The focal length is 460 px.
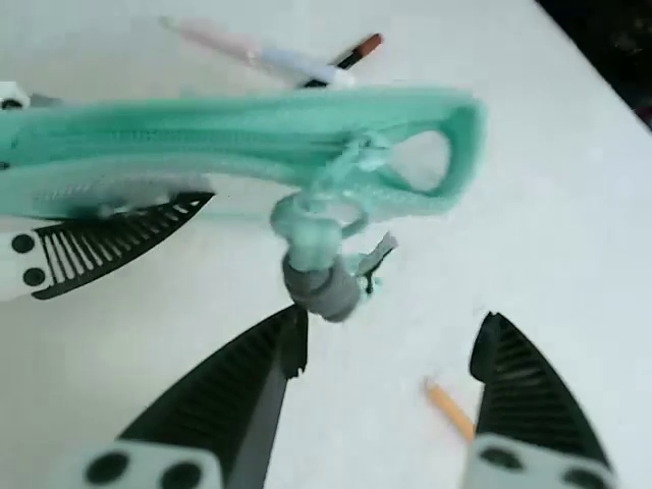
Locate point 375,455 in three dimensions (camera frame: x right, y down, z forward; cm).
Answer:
(4.2, 16.6, 35.4)

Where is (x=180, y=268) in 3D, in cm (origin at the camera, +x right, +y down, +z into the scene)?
(-9.4, 2.1, 31.2)

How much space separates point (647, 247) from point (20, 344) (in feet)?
1.699

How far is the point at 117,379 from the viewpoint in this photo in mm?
289

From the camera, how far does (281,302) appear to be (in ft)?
1.087

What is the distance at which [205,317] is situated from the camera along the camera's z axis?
311 millimetres

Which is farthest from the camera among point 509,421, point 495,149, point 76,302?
point 495,149

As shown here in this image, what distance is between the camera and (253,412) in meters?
0.092

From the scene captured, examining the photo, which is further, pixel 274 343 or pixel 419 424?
pixel 419 424

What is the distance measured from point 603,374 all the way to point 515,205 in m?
0.173

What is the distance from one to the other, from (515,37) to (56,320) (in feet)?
1.461

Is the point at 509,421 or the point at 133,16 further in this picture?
the point at 133,16

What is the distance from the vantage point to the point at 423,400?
370mm

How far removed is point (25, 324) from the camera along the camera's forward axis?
28.3 cm

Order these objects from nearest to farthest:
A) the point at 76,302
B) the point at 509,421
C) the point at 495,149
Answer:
the point at 509,421 < the point at 76,302 < the point at 495,149

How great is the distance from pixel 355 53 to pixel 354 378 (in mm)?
262

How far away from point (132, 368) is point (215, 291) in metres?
0.069

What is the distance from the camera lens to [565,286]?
1.349ft

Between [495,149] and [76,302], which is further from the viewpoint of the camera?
[495,149]

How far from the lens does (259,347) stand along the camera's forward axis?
4.38 inches

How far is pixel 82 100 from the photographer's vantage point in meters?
0.314

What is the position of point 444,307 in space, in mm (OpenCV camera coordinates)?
(102, 57, 381)

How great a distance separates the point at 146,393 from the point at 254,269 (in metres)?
0.104
